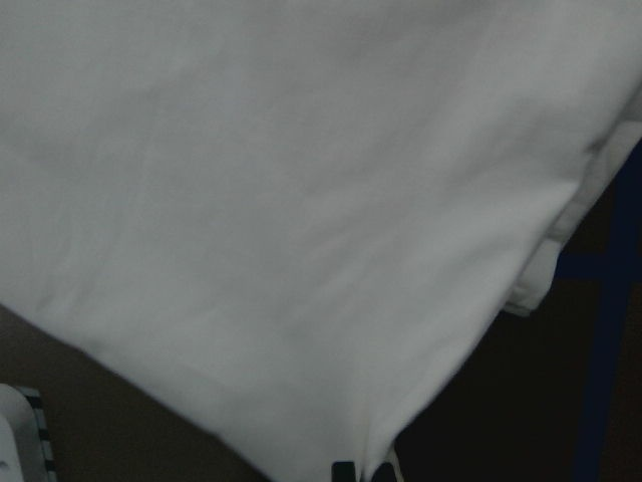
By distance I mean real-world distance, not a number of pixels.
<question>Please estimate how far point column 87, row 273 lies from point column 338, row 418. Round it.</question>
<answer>about 5 inches</answer>
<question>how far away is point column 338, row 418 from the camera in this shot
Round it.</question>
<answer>about 7 inches</answer>
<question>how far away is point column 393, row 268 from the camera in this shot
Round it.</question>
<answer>about 7 inches</answer>
